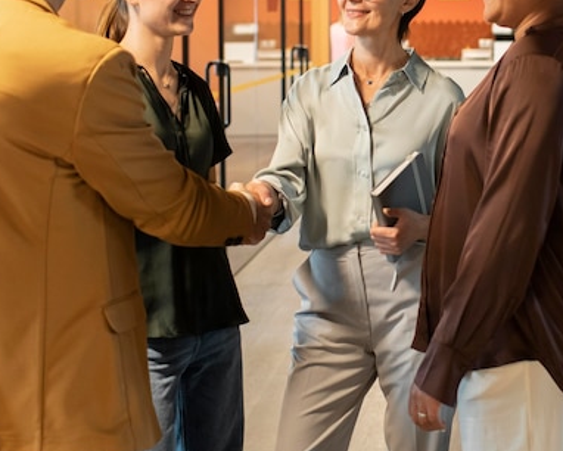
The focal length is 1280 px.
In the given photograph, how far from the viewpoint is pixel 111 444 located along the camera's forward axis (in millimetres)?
2054

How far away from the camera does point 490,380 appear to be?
2282 mm

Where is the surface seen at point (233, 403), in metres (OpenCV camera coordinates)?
(-0.11, 0.41, 3.02)

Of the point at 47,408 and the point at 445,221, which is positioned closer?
the point at 47,408

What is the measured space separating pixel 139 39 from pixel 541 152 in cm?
117

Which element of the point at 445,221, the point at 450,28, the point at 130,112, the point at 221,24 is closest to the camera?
the point at 130,112

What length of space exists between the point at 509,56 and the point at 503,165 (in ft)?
0.72

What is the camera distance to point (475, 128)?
2.28 metres

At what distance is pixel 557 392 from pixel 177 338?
0.92 m

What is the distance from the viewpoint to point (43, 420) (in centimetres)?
201

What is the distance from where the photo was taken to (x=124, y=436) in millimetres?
2074

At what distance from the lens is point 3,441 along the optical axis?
2.03 metres

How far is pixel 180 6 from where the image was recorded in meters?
2.96

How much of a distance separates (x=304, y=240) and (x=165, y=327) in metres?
0.45

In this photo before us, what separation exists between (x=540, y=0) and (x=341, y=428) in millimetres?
1189

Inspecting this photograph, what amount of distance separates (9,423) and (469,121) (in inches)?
37.3

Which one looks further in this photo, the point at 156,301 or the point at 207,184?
the point at 156,301

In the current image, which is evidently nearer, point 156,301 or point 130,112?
point 130,112

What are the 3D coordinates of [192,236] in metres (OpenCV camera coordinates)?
(-0.15, 0.02, 2.19)

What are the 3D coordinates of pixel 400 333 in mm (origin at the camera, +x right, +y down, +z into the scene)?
(269, 245, 2921)

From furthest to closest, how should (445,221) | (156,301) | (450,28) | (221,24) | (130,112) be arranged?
(450,28) → (221,24) → (156,301) → (445,221) → (130,112)

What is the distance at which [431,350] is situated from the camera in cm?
229

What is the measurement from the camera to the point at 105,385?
2.04 metres
